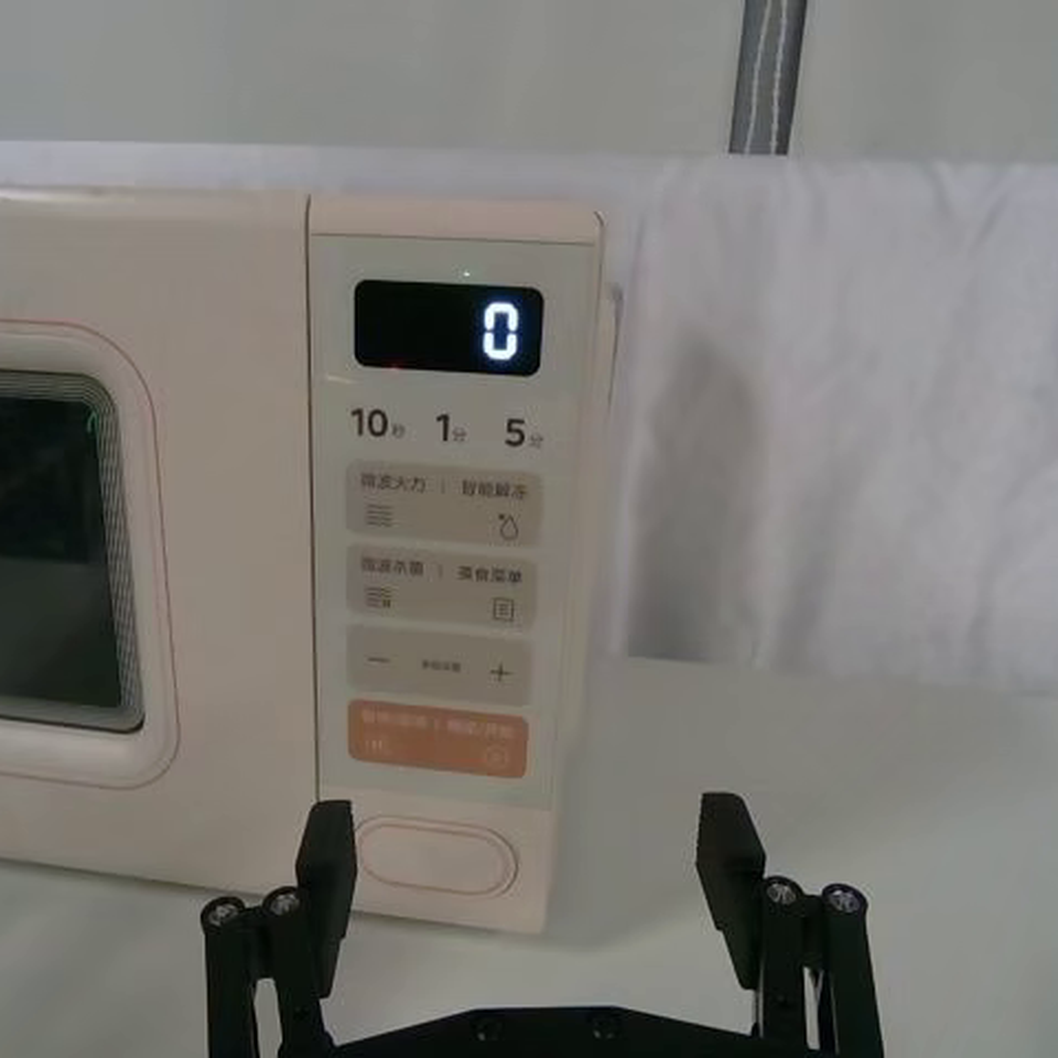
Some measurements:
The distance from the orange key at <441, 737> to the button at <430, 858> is five centimetres.
